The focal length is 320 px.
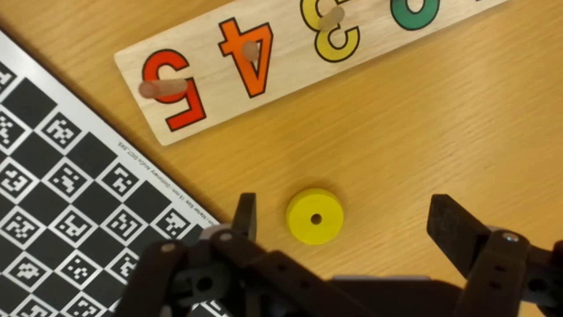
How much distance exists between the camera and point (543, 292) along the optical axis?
0.11m

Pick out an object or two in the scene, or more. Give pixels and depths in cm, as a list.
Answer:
- table (396, 150): 20.2 cm

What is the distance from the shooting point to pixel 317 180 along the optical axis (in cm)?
20.4

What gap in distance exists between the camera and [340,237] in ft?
0.72

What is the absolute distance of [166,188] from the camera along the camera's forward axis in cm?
19.2

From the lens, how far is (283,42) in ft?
0.56

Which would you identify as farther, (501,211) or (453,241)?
(501,211)

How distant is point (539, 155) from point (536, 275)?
0.438 feet

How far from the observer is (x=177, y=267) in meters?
0.10

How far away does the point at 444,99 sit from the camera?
194mm

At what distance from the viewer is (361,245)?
0.22m

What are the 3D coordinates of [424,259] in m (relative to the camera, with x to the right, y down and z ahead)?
(0.100, 0.070, 0.230)

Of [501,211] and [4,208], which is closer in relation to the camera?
[4,208]

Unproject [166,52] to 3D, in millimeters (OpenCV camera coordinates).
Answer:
(-60, -56, 167)

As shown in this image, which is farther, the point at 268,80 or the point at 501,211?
the point at 501,211

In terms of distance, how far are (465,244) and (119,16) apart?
195mm

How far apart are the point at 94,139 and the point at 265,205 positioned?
106mm

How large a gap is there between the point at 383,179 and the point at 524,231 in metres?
0.11
